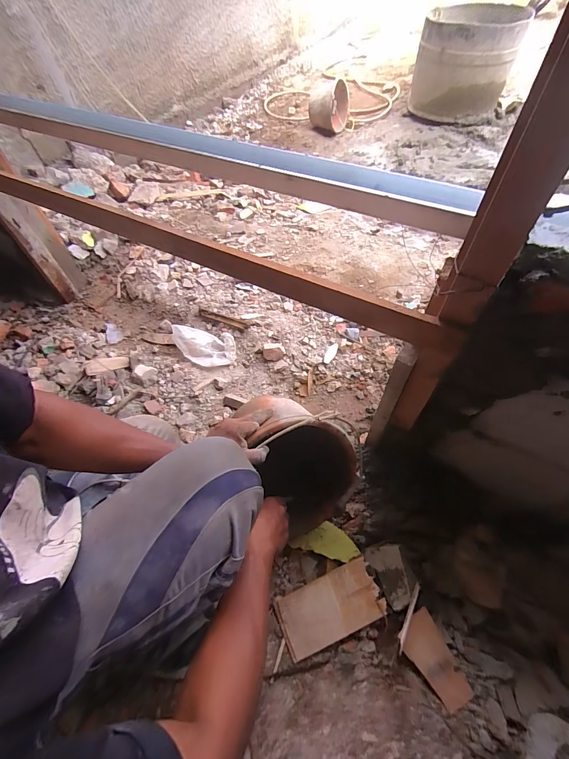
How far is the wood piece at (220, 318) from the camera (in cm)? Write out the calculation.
Opposite edges: (198, 311), (249, 327)
Real span ≈ 17.2 cm
Apparent span = √((249 - 198)² + (327 - 311)²) = 53 px
Focal length ≈ 330 px
Distance from the camera = focal length · real span / apparent span = 330 · 17.2 / 53 = 107.1 cm
